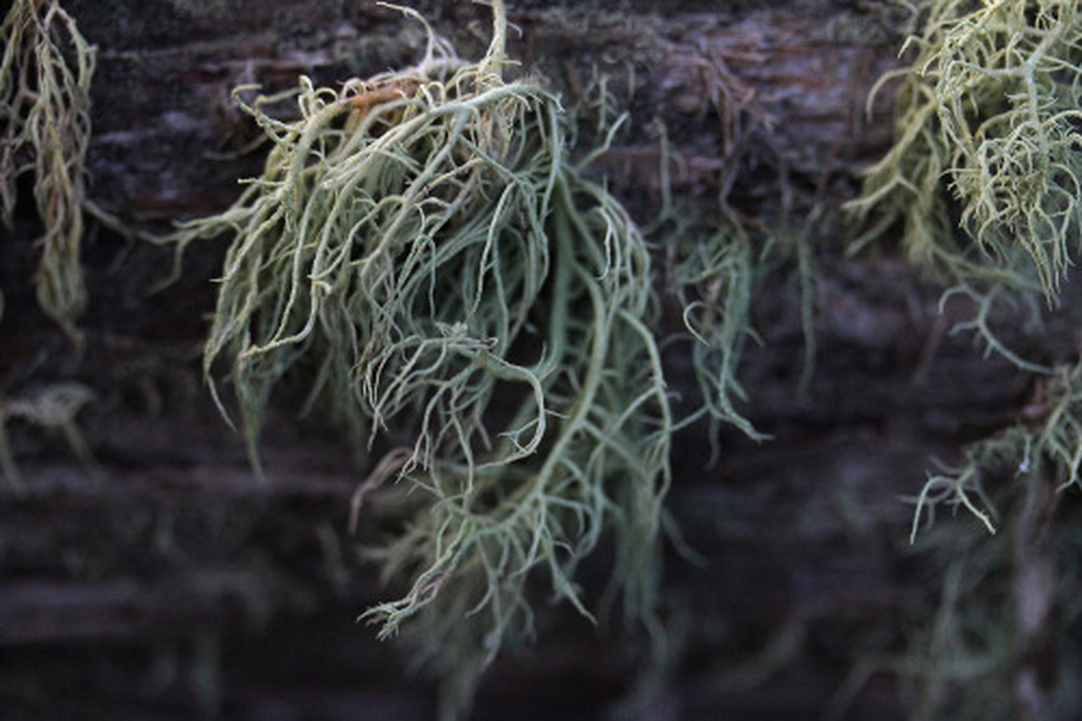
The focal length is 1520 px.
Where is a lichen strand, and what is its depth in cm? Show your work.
Location: (453, 341)
Opposite edges: (355, 87), (583, 607)
Size in the image = sqrt((583 - 355)^2 + (607 - 87)^2) = 568 px
True size: about 7.0 cm
Depth = focal length * true size / size in the image = 1520 * 7.0 / 568 = 18.7 cm
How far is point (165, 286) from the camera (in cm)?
19.9
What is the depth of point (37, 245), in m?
0.195
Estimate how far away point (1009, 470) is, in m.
0.205
